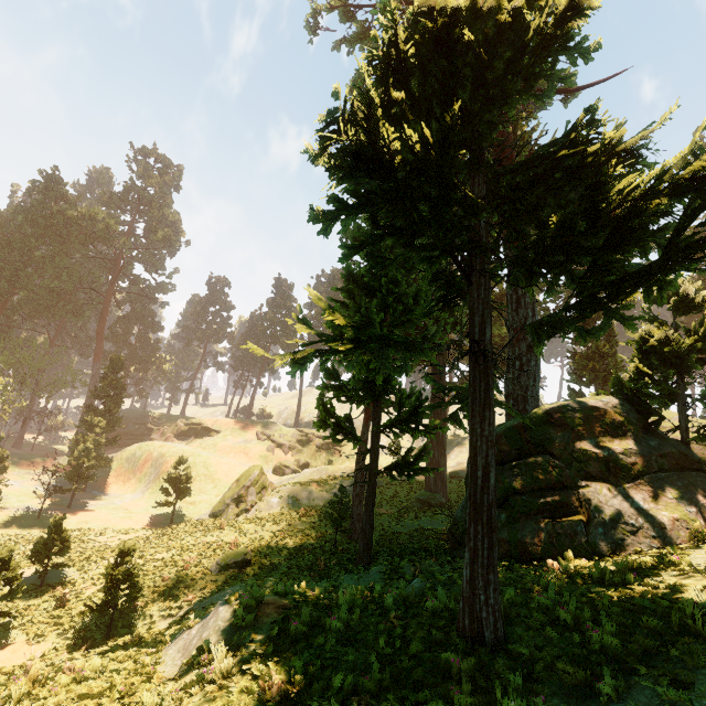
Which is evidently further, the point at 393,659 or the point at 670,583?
the point at 670,583

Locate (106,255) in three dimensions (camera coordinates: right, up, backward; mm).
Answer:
(-42561, 16853, -60938)

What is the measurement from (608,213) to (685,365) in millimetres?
9576

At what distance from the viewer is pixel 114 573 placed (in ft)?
46.9

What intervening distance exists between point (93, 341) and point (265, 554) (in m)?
61.1

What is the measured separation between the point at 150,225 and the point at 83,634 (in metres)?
61.0

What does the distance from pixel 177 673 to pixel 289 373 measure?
6895 mm

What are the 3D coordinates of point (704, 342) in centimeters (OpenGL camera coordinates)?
(1222, 36, -1227)

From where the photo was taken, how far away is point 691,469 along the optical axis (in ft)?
38.7

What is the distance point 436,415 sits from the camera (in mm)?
30969

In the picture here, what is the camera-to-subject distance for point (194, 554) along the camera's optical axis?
22203mm

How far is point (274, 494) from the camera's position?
3266 cm

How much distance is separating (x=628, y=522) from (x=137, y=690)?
12963 mm

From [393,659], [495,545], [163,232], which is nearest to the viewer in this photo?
[393,659]

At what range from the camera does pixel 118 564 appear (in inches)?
599

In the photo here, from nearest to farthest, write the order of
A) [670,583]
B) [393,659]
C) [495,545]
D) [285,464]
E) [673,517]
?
1. [393,659]
2. [495,545]
3. [670,583]
4. [673,517]
5. [285,464]

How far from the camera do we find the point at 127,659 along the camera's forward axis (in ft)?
31.6

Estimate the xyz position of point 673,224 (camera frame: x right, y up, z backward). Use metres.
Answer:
(5.95, 2.39, -6.56)

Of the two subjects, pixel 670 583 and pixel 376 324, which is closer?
pixel 670 583

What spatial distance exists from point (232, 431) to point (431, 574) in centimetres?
5331

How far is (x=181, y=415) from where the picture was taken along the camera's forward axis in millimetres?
70000

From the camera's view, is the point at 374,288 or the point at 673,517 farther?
the point at 374,288

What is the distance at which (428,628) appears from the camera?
695cm
